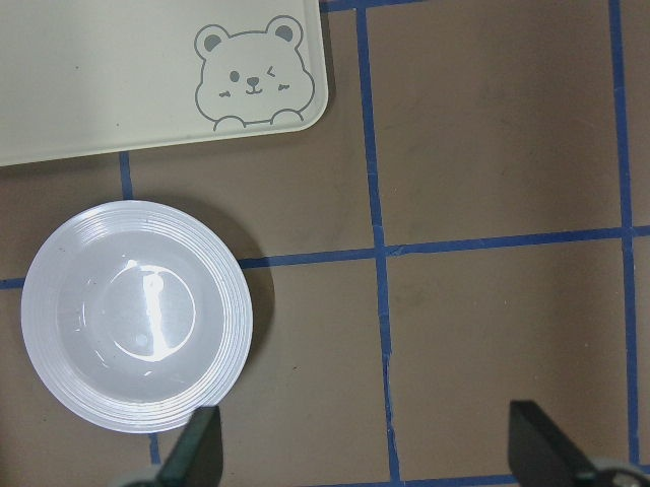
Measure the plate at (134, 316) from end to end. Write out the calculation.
Real size ≈ 22.8 cm
Endpoints: (136, 201), (136, 433)
Size in the image = 433 − 201 = 232 px
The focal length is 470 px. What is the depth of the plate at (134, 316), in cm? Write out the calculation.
Depth = focal length × real size / size in the image = 470 × 22.8 / 232 = 46.2 cm
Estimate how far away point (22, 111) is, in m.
0.469
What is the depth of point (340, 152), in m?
0.462
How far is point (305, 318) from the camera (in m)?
0.477
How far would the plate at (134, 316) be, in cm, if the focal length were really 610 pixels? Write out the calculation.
Depth = focal length × real size / size in the image = 610 × 22.8 / 232 = 59.9 cm
